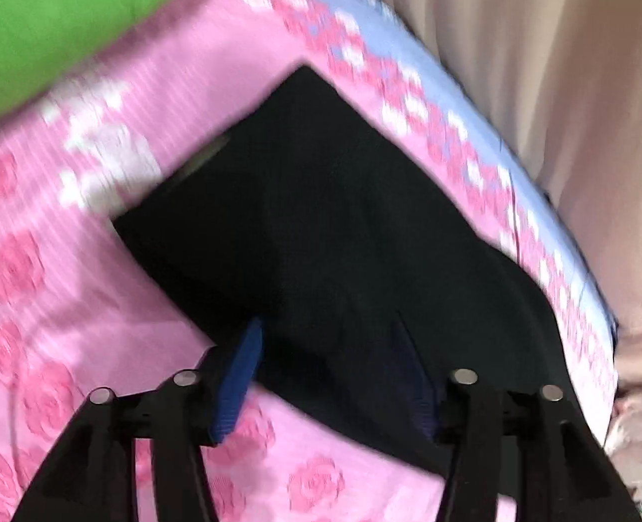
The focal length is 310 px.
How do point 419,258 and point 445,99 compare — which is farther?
point 445,99

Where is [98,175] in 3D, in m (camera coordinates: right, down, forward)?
(-0.119, -0.043, 0.128)

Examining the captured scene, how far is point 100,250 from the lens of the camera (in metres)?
0.12

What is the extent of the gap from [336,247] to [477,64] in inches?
14.44

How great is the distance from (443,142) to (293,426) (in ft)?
1.00

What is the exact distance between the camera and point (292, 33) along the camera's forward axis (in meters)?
0.24

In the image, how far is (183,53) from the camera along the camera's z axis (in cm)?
17.2

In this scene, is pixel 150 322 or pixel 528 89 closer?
pixel 150 322

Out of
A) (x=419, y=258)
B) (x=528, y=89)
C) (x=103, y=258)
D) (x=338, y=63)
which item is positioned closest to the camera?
(x=103, y=258)

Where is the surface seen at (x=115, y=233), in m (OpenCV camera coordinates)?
(-0.102, -0.012, 0.129)

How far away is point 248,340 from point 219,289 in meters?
0.05

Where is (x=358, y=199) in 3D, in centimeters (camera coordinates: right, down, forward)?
(2.4, -3.9, 19.5)

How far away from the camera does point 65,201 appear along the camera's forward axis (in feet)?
0.38

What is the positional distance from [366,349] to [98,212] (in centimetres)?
16.2

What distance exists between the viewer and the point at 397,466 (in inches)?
6.67

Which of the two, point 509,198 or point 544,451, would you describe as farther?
point 509,198

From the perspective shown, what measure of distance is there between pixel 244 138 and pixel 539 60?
0.38 m

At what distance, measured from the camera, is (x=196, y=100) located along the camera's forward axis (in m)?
0.17

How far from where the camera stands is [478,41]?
0.970 feet

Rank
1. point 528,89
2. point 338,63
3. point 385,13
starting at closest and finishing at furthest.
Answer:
point 338,63 → point 528,89 → point 385,13

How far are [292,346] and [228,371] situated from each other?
0.245ft

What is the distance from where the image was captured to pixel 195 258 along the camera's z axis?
14.3 cm

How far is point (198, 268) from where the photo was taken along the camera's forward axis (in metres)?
0.14
